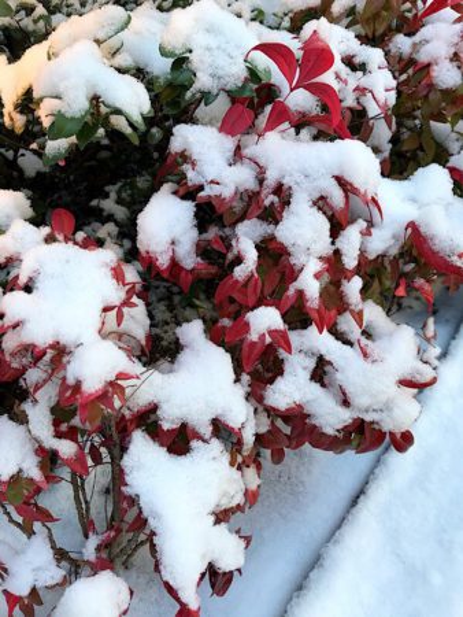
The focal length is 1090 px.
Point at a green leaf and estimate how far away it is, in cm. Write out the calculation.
Position in the image: (66, 125)
Endpoints: (48, 133), (88, 113)
Size in the image = sqrt((88 - 48)**2 + (133 - 113)**2) = 45 px
Physical size ~ 4.6 cm
Distance = focal length * physical size / size in the image = 1090 * 4.6 / 45 = 111.4 cm
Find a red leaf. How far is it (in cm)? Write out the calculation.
Position in the image: (314, 59)
Endpoints: (299, 87), (322, 39)
Size in the image = sqrt((322 - 299)**2 + (87 - 39)**2) = 53 px
Physical size ~ 5.6 cm
Distance = focal length * physical size / size in the image = 1090 * 5.6 / 53 = 115.2 cm
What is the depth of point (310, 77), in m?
1.155
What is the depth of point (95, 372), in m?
1.040
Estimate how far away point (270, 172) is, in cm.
120.1
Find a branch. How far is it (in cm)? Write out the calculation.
Position in the image: (80, 505)
Endpoints: (71, 472), (86, 538)
Size in the image = sqrt((86 - 71)**2 + (538 - 472)**2) = 68 px
Physical size ~ 7.9 cm
Distance = focal length * physical size / size in the image = 1090 * 7.9 / 68 = 126.6 cm
